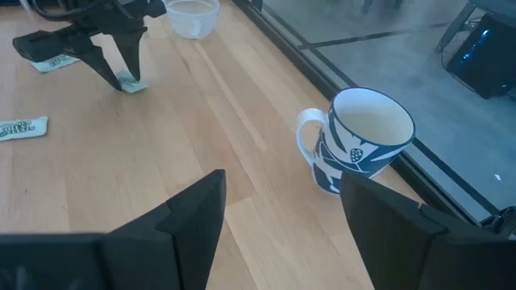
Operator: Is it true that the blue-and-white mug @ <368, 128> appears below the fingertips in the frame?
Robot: no
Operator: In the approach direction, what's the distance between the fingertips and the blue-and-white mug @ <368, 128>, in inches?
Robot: ~8 inches
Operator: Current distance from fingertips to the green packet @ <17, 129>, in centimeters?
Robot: ~37 centimeters
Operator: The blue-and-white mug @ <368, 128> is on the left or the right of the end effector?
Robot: right
